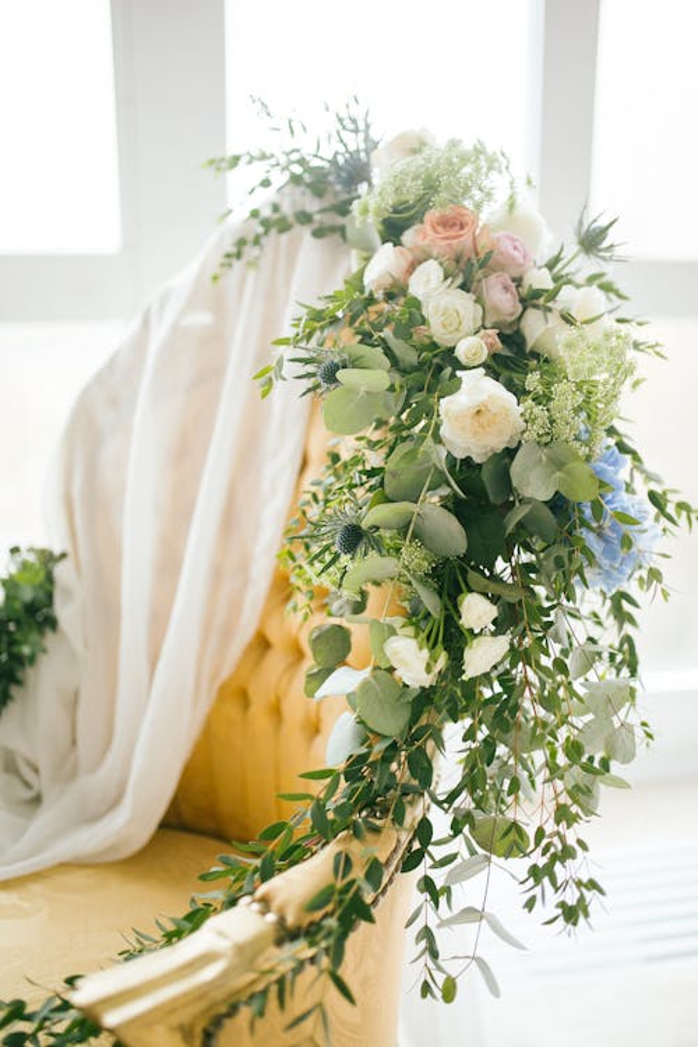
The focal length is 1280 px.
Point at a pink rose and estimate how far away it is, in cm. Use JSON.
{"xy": [444, 235], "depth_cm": 116.9}
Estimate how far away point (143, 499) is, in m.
1.45
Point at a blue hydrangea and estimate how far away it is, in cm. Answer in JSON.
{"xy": [614, 531], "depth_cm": 111.1}
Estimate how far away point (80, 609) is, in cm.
147.0
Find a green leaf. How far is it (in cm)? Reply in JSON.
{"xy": [352, 411], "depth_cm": 104.8}
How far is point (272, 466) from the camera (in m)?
1.42
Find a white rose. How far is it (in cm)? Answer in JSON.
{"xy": [479, 418], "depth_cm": 99.4}
